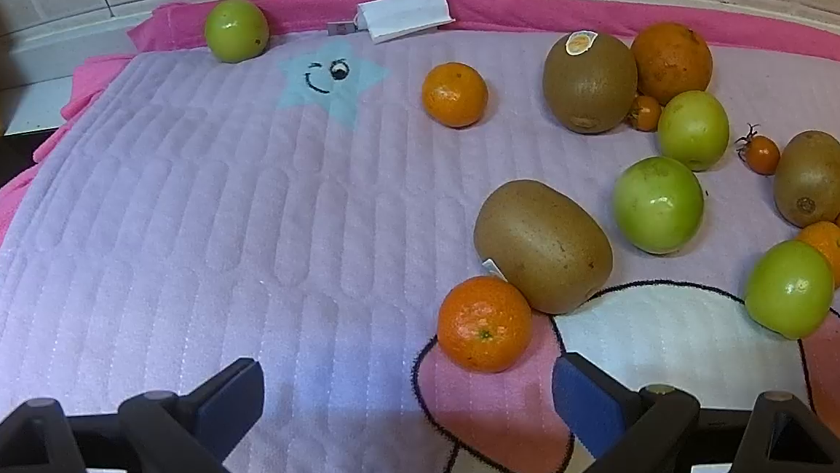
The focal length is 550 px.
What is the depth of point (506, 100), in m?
0.336
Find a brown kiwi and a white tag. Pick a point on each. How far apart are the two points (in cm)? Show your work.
Brown kiwi: pixel (536, 234), depth ≈ 23.4 cm
White tag: pixel (580, 40), depth ≈ 30.3 cm
Gap in the image plane ≈ 12.5 cm
Depth gap = 30.3 - 23.4 = 6.9 cm
Straight-line distance = √(gap in the image plane² + depth gap²) = √(12.5² + 6.9²) = 14.3 cm
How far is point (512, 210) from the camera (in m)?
0.239
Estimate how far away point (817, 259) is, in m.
0.219
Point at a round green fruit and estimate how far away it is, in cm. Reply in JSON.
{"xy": [236, 30], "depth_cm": 34.8}
